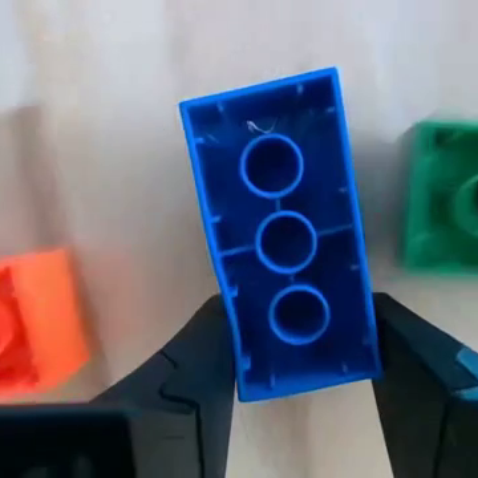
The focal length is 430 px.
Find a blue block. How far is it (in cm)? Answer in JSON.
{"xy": [267, 138], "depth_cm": 8.2}
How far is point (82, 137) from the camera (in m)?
0.116
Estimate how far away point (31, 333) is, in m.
0.098
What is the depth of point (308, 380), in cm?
8.6
